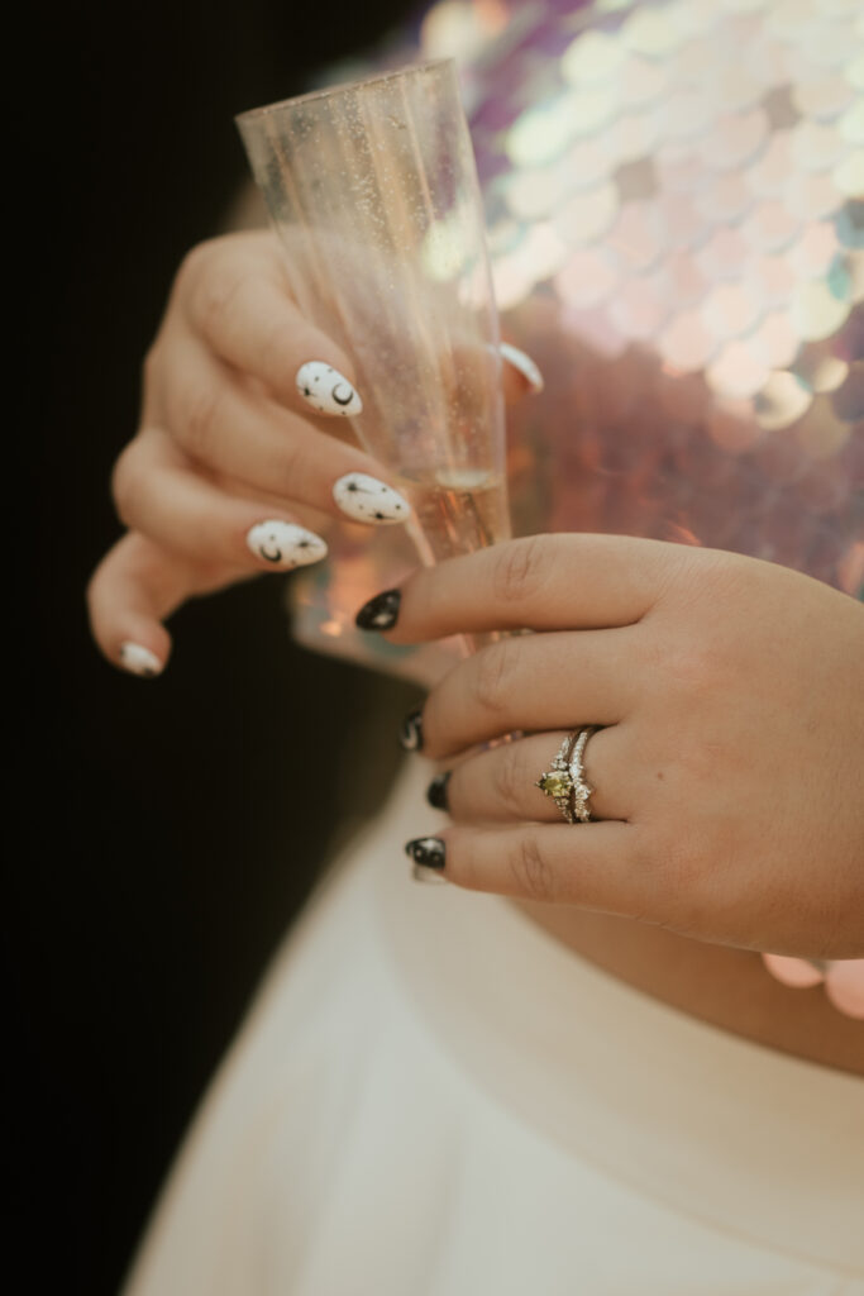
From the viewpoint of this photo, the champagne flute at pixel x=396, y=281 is 310 millimetres away.
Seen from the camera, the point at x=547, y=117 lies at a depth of 422 millimetres.
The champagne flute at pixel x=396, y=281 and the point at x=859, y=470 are 144 millimetres apart.
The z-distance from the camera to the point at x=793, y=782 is 289 millimetres.
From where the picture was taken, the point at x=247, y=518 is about 357 millimetres away.
